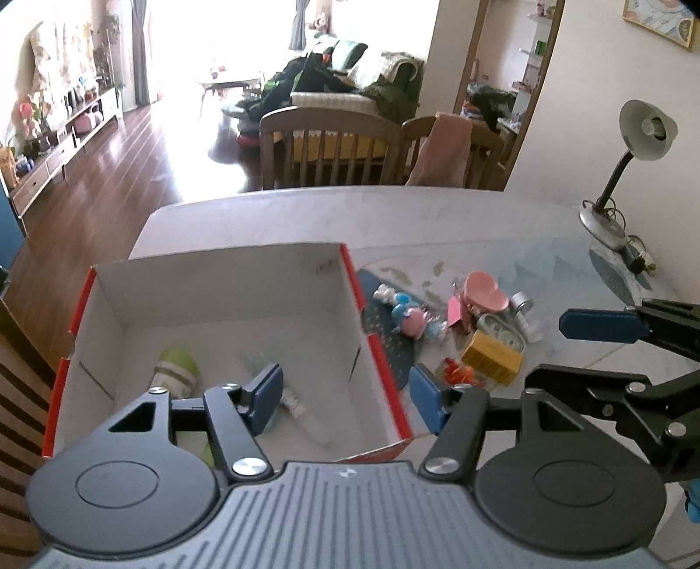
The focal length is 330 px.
Is point x=216, y=290 more than 10 centimetres from where the picture was taken? Reply YES or NO. Answer: YES.
I need to know: is point x=155, y=320 nearer the camera than point x=113, y=73 is? Reply YES or NO. Answer: YES.
Say how far point x=220, y=119 is from point x=113, y=73. Use cm. Digits only. Answer: 189.3
How far away does point x=421, y=297 sit from the point where this was shot, in cm? Digits only. Answer: 43.8
